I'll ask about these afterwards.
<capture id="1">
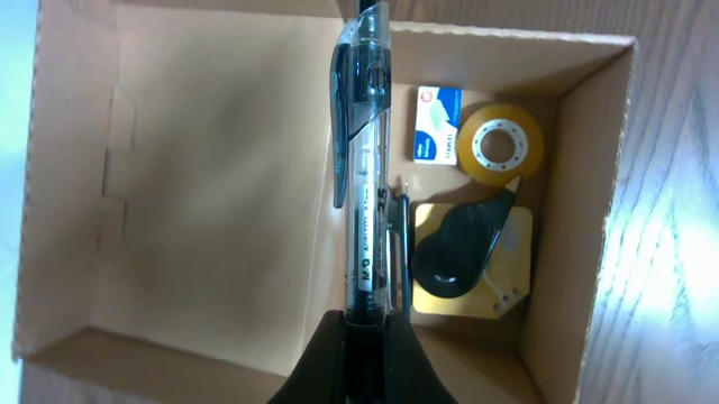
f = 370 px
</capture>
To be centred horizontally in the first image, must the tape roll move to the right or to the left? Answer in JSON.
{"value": "left"}
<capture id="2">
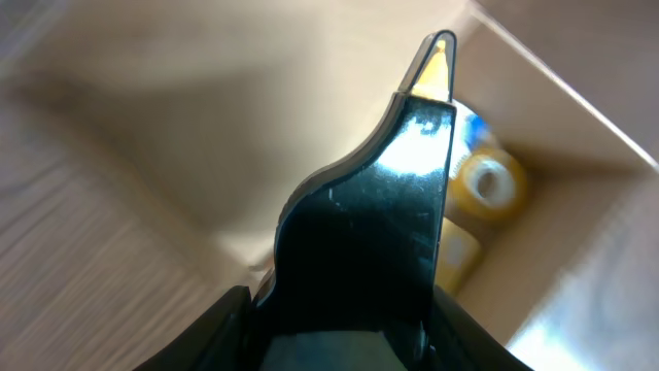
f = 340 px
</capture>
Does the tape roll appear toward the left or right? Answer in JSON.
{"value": "right"}
